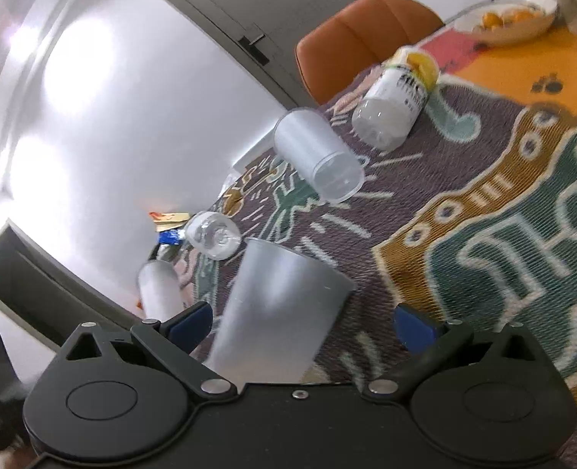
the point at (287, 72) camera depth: 151.4 cm
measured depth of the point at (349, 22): 66.5 cm
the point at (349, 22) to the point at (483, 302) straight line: 86.3 cm
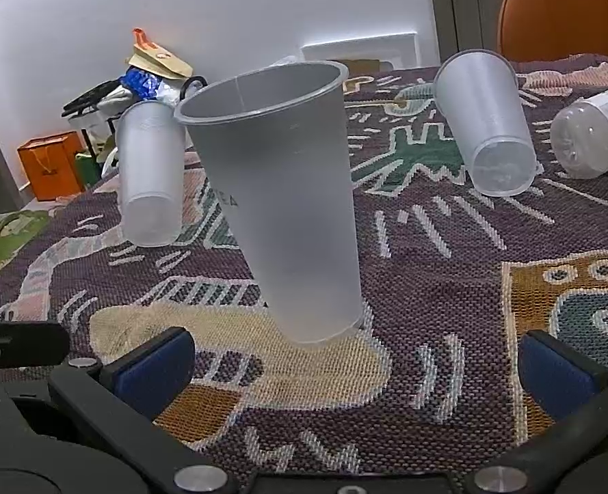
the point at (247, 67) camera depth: 199.0 cm
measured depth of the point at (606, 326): 23.8 cm
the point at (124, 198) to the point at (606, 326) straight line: 37.1 cm
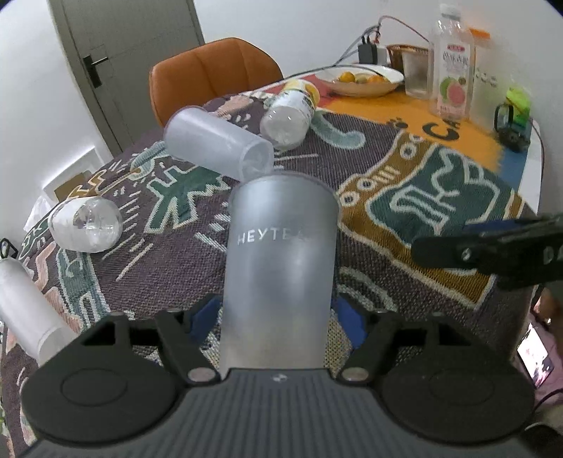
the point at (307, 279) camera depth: 13.0 cm
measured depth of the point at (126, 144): 141.8 cm
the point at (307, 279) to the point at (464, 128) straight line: 43.0 cm
